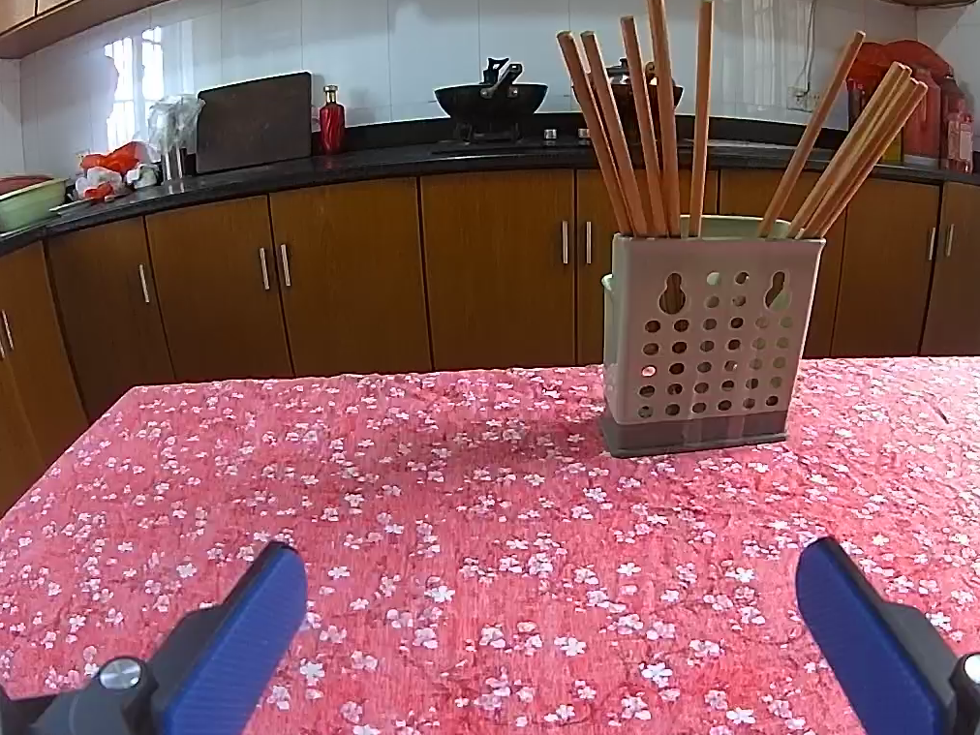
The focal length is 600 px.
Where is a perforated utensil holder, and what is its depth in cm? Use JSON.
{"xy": [709, 317], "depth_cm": 34.5}
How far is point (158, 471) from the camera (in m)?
0.351
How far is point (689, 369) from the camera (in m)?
0.361
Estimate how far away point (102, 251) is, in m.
1.245
